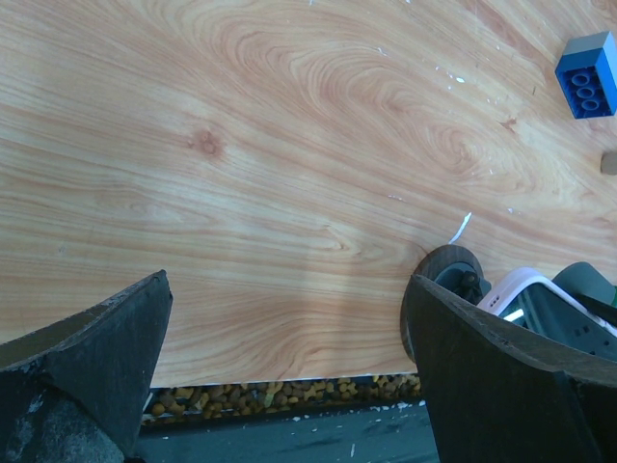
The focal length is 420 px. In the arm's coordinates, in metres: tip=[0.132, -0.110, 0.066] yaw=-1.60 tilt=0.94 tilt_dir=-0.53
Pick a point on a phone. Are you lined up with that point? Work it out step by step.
Phone: at (525, 299)
Spot straight below the gripper: (214, 259)
Error right in the image ≈ 0.122 m
Error up in the image ≈ -0.015 m
Image right, in the arm's axes = (cos(yaw), sin(yaw)) = (cos(-1.60), sin(-1.60)) = (-0.029, -1.000)
Image up, in the arm's axes = (-sin(yaw), cos(yaw)) = (1.000, -0.029)
Move = error right × image right + error up × image up = 0.122 × (-0.029, -1.000) + (-0.015) × (1.000, -0.029) = (-0.019, -0.122) m
Goal = tip + move = (0.132, -0.110) + (-0.019, -0.122) = (0.113, -0.232) m
Length of the move = √((-0.019)² + (-0.122)²) = 0.123 m
Lined up (within 0.02 m)? 0.123 ≥ 0.02, so no
